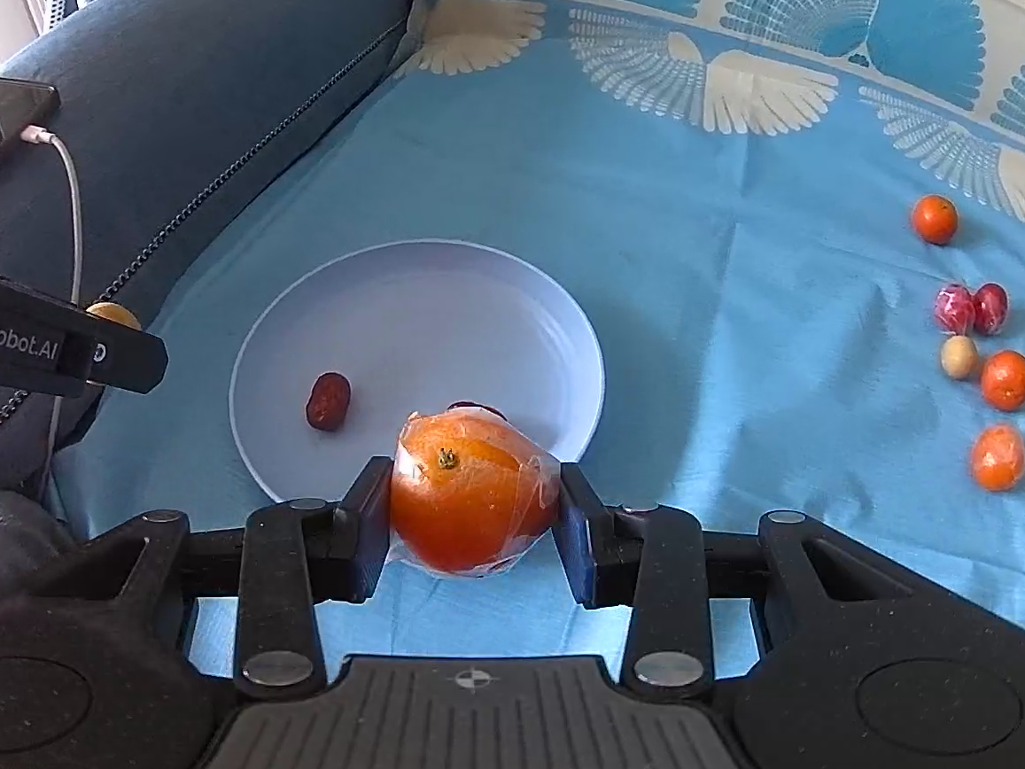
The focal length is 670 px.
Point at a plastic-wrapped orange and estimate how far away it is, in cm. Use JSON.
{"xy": [469, 490], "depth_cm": 11.7}
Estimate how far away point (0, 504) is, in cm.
28.6
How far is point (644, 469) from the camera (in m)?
0.326
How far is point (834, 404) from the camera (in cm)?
33.8
